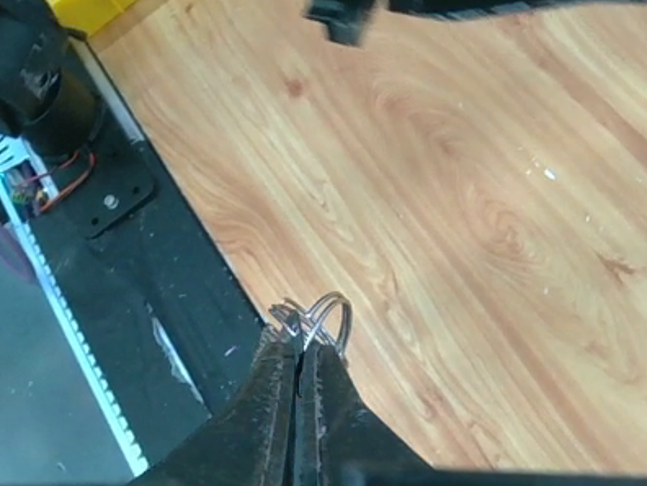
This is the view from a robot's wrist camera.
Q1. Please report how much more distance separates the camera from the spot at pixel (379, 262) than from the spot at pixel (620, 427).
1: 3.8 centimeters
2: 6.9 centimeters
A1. 2

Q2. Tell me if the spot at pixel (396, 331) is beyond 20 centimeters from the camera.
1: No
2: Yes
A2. 2

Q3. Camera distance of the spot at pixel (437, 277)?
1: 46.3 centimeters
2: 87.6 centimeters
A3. 1

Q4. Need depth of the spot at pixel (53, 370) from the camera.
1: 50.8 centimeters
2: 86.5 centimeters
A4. 1

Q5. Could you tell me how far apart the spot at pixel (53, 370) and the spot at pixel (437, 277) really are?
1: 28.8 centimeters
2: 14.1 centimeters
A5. 1

